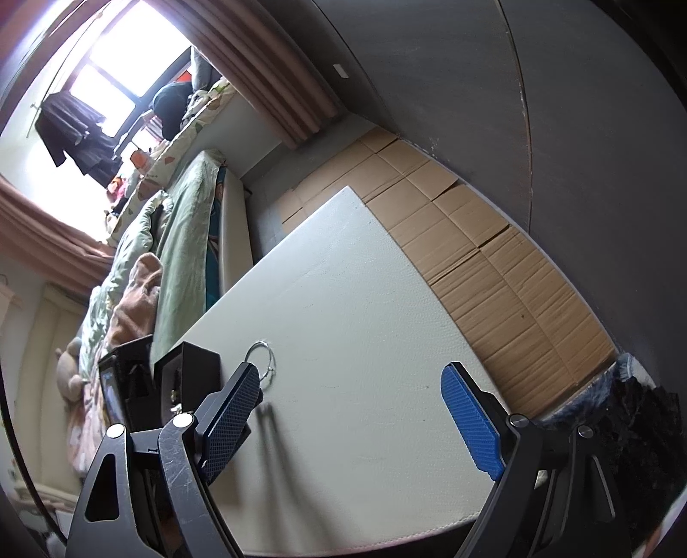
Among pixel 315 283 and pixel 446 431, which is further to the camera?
pixel 315 283

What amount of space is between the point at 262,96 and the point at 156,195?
2.553 feet

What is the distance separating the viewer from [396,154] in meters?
1.005

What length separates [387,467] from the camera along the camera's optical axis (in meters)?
0.166

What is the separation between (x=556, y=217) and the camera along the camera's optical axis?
0.421 metres

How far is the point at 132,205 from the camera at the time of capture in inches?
52.64

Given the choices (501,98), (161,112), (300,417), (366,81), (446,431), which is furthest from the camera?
(161,112)

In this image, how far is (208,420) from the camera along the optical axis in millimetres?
74

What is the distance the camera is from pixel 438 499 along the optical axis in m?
0.135

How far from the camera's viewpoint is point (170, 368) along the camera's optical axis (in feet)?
1.054

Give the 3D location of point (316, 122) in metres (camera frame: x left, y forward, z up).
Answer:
(0.191, 1.359, 1.051)

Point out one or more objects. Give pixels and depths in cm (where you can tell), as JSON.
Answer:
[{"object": "black box", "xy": [189, 378], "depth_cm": 26.6}, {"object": "table", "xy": [365, 301], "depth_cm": 23.8}, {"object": "hoop", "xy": [261, 359]}]

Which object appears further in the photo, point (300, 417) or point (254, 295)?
point (254, 295)

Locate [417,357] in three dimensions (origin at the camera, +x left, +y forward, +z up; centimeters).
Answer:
(-5.3, 19.1, -4.7)

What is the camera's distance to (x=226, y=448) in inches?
2.98

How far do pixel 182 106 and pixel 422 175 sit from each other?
1.784 m

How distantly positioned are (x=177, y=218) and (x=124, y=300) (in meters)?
0.404

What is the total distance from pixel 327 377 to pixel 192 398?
0.565 ft
